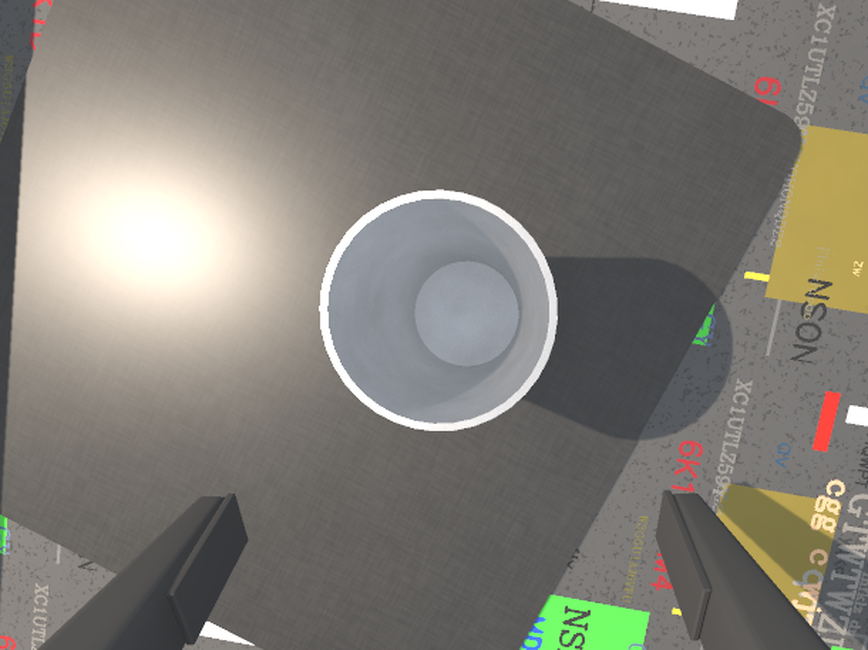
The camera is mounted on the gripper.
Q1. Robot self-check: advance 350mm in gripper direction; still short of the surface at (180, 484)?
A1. no

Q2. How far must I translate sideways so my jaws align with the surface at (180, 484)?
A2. 176mm to the left

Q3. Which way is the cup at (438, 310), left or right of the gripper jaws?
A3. left

